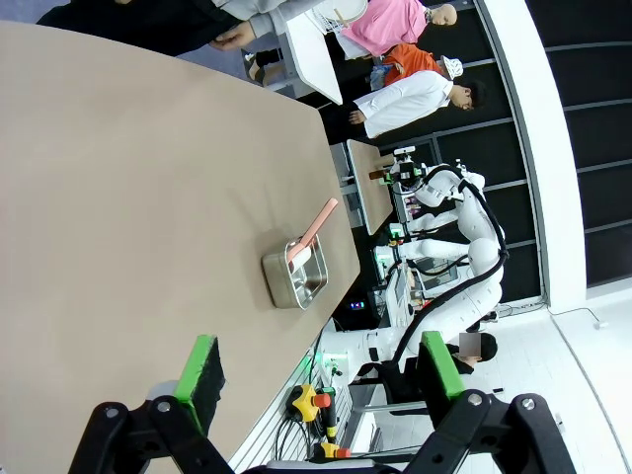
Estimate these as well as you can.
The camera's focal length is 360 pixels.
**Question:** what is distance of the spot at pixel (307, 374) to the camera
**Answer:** It's 40.8 in away.

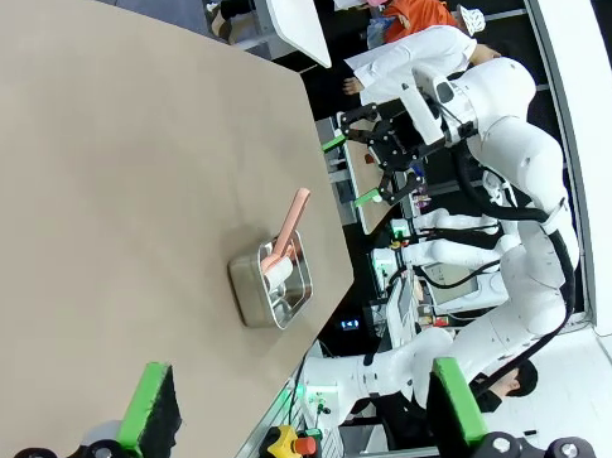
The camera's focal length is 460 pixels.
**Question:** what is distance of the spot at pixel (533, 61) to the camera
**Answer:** It's 157.3 in away.

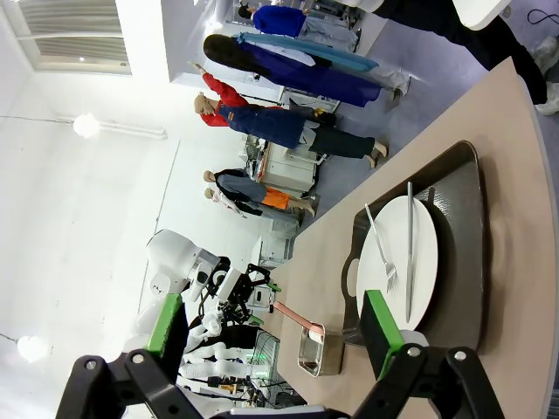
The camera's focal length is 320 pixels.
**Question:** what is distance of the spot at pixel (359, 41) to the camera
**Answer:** It's 118.4 in away.

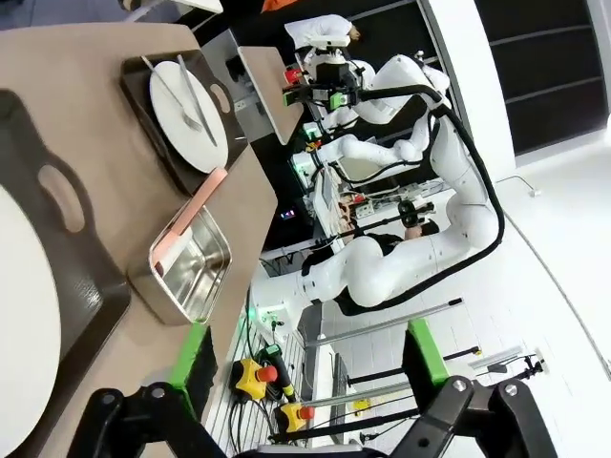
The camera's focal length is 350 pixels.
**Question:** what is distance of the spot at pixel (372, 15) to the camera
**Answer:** It's 143.3 in away.

